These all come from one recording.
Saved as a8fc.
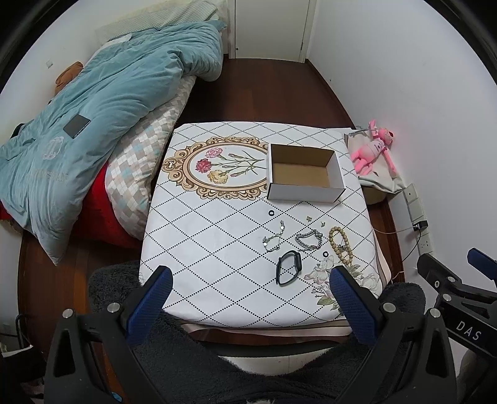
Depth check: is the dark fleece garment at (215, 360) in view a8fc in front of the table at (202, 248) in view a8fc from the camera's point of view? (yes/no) yes
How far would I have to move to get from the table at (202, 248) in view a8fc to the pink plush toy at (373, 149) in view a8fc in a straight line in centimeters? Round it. 94 centimetres
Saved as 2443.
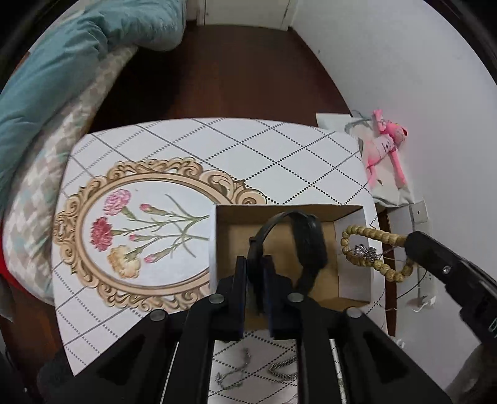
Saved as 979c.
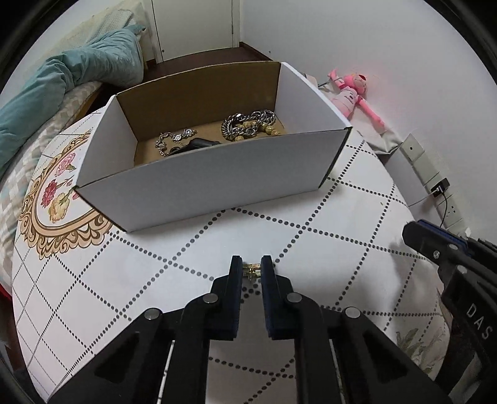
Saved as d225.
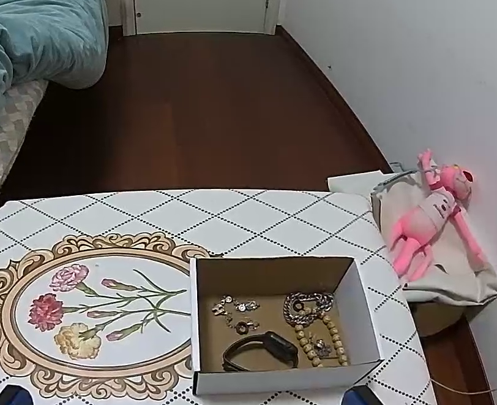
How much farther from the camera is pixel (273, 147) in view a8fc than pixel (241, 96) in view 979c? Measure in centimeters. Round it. 27 centimetres
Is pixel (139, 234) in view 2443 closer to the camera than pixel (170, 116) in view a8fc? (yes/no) yes
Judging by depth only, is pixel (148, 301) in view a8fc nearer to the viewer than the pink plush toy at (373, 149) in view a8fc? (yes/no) yes
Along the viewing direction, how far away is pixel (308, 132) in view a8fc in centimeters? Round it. 56 centimetres
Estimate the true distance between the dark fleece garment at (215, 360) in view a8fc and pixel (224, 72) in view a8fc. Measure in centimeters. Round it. 214 centimetres
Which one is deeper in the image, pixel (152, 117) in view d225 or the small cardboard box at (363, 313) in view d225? pixel (152, 117) in view d225
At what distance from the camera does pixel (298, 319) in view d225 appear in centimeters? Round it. 40 centimetres
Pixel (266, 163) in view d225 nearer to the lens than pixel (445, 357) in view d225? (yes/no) no
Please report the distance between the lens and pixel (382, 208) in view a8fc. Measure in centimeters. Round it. 93 centimetres
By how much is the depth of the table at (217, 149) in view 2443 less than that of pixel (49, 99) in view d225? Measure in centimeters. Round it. 122 centimetres
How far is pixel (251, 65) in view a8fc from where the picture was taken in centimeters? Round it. 166 centimetres
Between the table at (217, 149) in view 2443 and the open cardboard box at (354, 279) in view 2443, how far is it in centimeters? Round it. 26 centimetres
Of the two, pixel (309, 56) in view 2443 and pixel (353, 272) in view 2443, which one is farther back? pixel (309, 56) in view 2443
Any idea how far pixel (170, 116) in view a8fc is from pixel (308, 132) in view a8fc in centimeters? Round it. 48 centimetres
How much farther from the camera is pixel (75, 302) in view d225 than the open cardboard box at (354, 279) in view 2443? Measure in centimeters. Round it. 17 centimetres
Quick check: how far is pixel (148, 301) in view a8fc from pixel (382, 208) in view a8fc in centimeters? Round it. 119 centimetres
